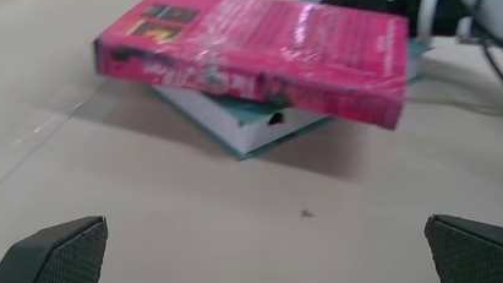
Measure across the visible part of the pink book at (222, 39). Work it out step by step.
True size ≈ 22.9 cm
Edge pixels: (117, 20), (407, 74)
Size in the image = sqrt((407 - 117)^2 + (74 - 20)^2) = 295 px
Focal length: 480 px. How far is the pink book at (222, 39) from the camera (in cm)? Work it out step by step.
Depth = focal length * true size / size in the image = 480 * 22.9 / 295 = 37.3 cm
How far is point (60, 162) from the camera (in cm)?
33.5
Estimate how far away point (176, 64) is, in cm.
35.5
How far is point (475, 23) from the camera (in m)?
0.446
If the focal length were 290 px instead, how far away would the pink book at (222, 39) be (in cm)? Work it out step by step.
Depth = focal length * true size / size in the image = 290 * 22.9 / 295 = 22.5 cm
